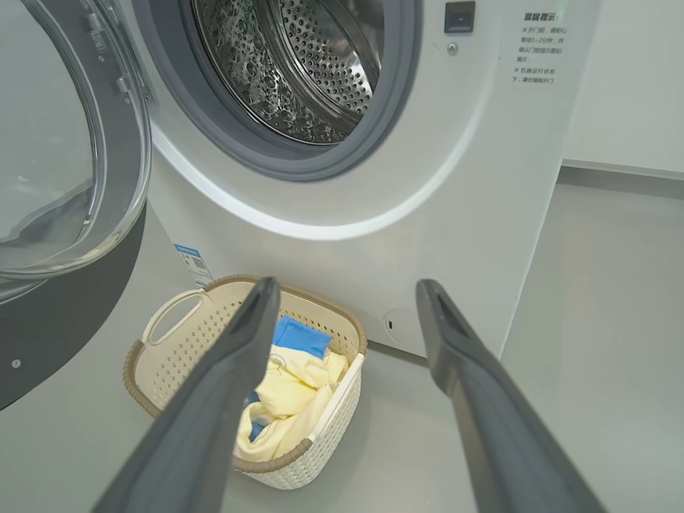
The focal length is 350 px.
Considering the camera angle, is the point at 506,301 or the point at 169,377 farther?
the point at 169,377

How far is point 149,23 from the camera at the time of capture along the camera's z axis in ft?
1.13

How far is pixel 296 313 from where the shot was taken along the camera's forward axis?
1.624 feet

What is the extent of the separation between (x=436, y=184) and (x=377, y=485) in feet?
1.12

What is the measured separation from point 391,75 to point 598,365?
0.48 meters

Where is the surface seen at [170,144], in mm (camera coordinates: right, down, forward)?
(-223, -146, 449)

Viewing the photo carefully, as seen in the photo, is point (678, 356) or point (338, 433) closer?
point (338, 433)

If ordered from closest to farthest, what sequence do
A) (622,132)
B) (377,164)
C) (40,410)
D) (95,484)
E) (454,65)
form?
(454,65), (377,164), (95,484), (40,410), (622,132)

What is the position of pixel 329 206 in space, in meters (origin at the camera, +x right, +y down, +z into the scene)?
(-0.015, -0.058, 0.408)

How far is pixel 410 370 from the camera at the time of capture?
0.51 m

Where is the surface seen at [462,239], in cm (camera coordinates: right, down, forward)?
(11.5, -1.7, 34.0)

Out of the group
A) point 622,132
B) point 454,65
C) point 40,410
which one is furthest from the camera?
point 622,132

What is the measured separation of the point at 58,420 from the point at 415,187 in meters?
0.61

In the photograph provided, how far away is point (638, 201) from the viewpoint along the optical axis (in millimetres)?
782

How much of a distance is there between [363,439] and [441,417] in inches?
4.14

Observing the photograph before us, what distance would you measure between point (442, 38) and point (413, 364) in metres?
0.41

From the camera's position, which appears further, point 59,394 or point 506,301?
point 59,394

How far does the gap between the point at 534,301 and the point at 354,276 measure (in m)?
0.34

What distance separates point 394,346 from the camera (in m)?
0.51

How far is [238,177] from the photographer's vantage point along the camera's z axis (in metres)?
0.44

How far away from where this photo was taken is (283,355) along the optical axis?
16.07 inches

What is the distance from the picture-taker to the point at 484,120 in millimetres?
265

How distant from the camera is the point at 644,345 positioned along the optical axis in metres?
0.51
